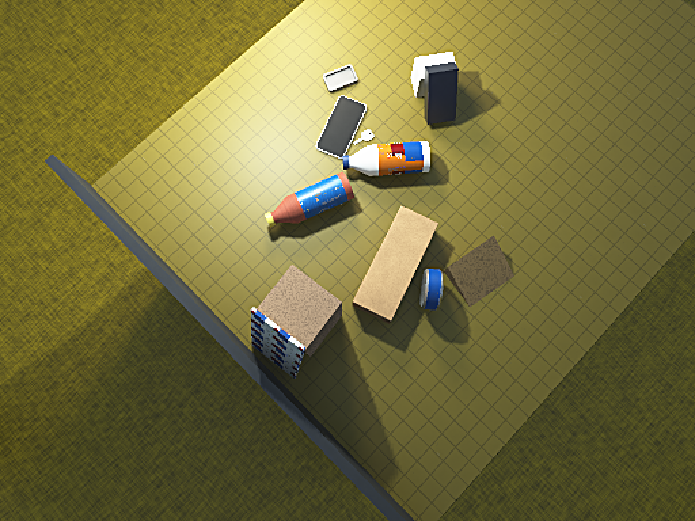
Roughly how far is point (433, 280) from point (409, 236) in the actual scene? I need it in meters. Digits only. 0.11
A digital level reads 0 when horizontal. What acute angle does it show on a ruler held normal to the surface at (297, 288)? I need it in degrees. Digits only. 90
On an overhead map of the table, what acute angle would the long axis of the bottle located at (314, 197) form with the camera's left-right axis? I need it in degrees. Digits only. 25
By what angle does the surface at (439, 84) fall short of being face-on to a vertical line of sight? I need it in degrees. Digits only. 58
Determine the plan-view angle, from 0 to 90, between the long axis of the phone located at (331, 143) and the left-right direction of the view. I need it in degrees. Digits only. 66
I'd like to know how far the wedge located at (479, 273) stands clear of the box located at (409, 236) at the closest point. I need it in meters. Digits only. 0.06
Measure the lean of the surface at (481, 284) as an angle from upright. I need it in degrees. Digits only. 62
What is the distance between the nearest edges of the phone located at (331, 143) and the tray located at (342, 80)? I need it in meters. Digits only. 0.02
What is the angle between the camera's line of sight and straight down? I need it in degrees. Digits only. 12
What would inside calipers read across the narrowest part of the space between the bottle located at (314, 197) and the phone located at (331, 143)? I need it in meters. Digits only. 0.05
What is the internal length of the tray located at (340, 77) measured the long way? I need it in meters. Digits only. 0.06
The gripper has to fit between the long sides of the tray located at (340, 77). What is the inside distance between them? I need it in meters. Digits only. 0.04
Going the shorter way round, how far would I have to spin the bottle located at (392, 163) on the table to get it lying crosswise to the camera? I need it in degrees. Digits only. 5
